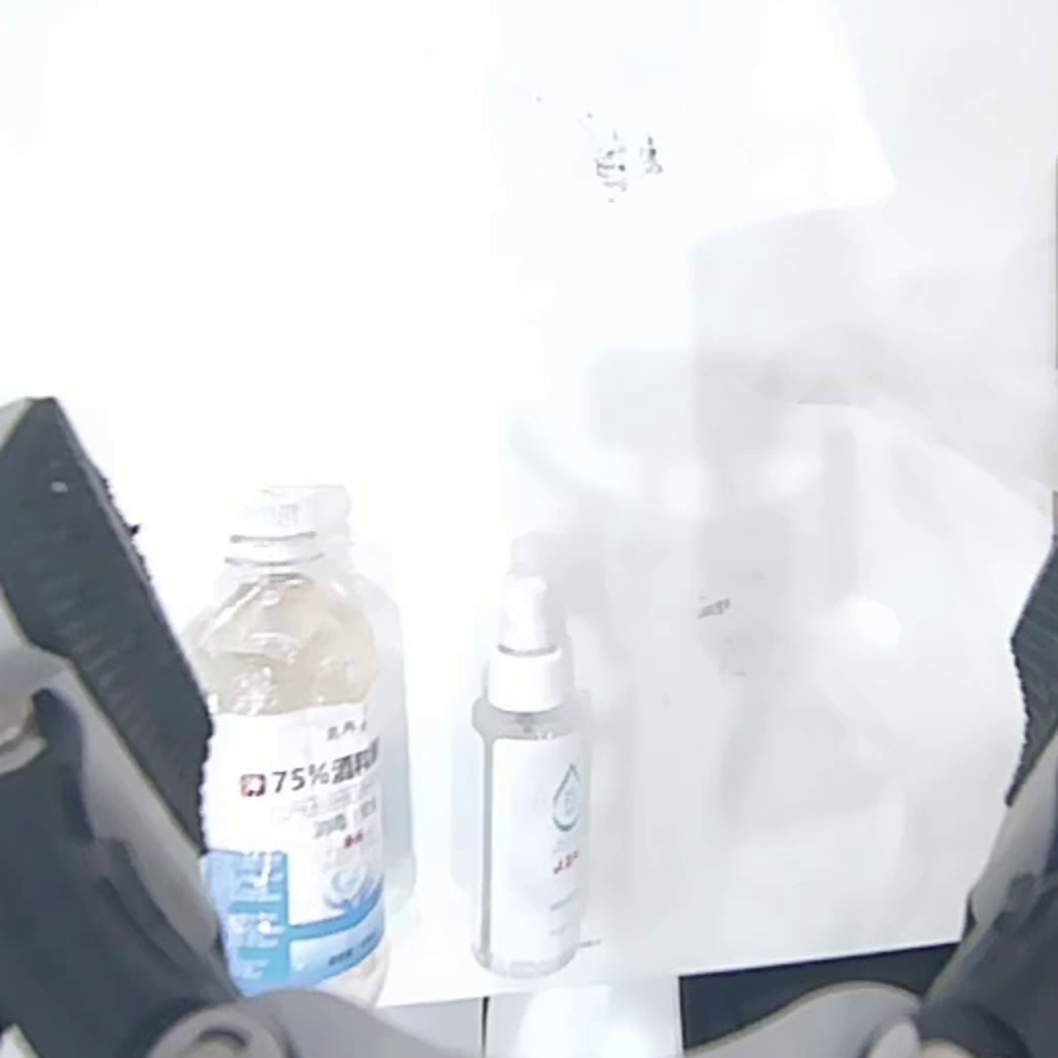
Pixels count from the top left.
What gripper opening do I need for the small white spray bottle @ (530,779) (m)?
0.036 meters
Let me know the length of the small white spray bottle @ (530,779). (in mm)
153 millimeters
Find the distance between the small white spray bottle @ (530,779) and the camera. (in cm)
33.2 centimeters
